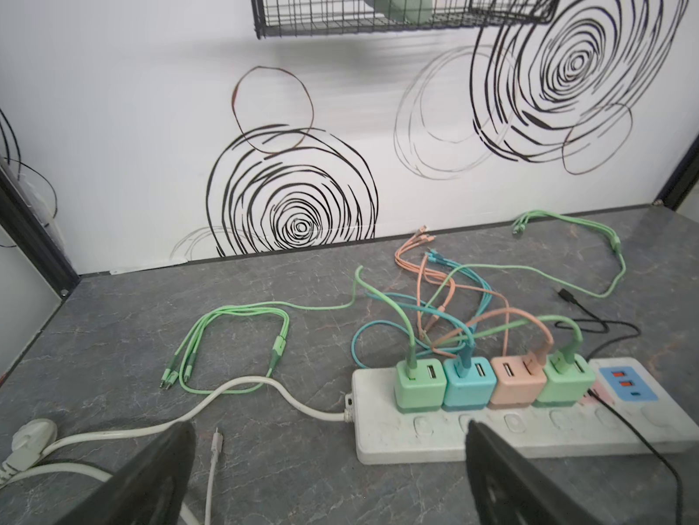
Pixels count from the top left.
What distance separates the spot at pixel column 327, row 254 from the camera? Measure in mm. 520 millimeters.
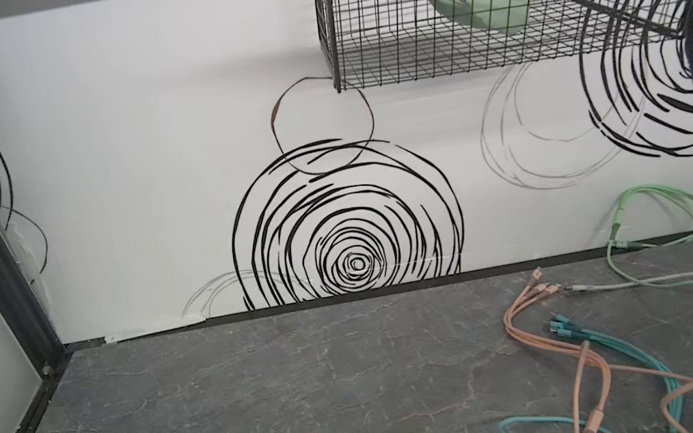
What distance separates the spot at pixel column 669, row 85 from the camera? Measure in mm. 579 millimeters.
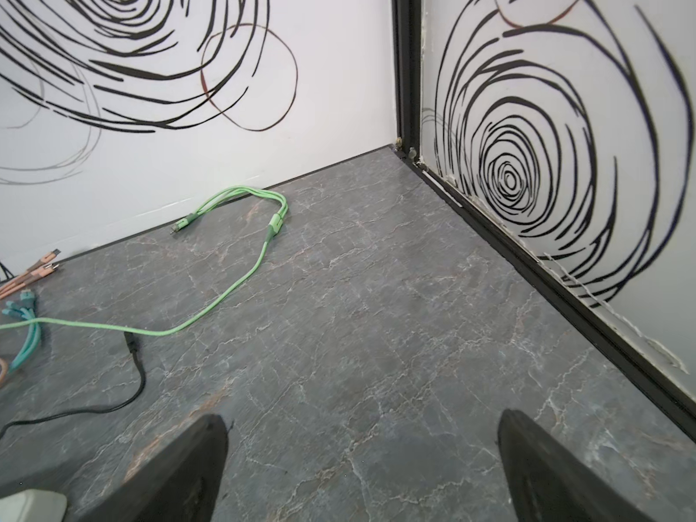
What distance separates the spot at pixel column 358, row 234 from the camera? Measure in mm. 338 millimeters.
